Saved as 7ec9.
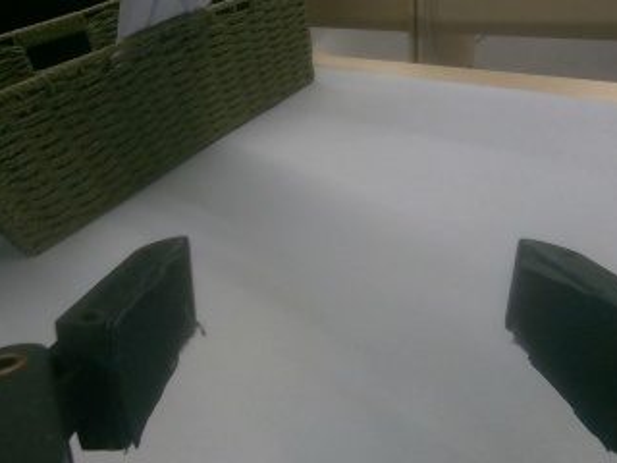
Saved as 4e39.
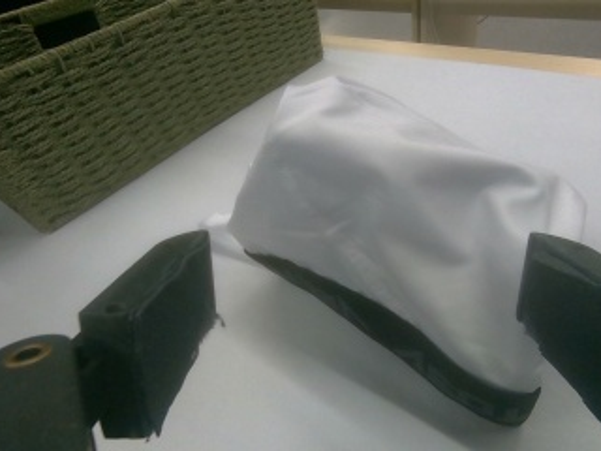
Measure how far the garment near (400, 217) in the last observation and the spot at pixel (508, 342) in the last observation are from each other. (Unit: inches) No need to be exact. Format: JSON {"value_in": 2}
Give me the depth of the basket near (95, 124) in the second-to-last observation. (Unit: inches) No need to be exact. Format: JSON {"value_in": 14}
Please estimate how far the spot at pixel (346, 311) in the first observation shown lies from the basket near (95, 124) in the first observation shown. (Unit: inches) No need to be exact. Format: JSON {"value_in": 10}
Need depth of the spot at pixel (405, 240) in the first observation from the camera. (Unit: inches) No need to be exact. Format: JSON {"value_in": 11}
